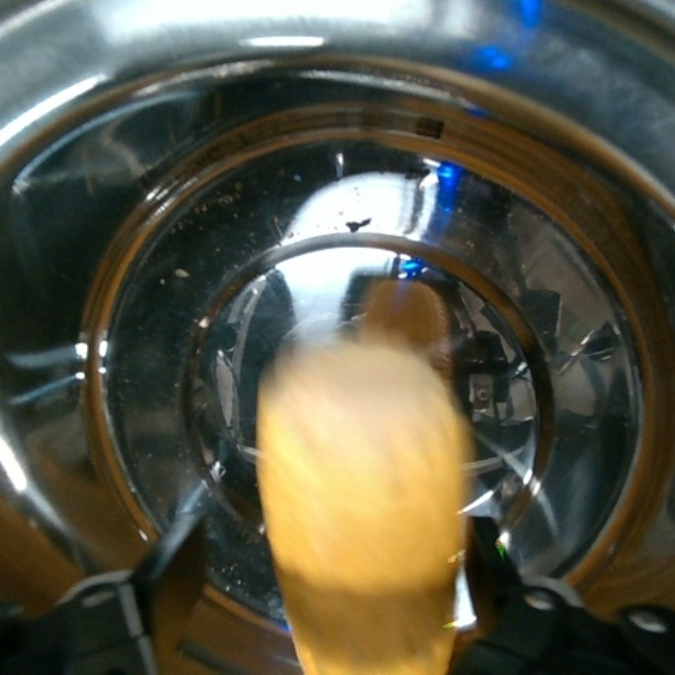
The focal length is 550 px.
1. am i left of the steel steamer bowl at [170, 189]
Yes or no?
No.
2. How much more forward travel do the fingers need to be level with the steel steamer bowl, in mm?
35
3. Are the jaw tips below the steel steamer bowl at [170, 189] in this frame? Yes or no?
Yes.
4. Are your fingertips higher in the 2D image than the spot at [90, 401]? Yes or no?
No.
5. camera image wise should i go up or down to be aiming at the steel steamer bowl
up
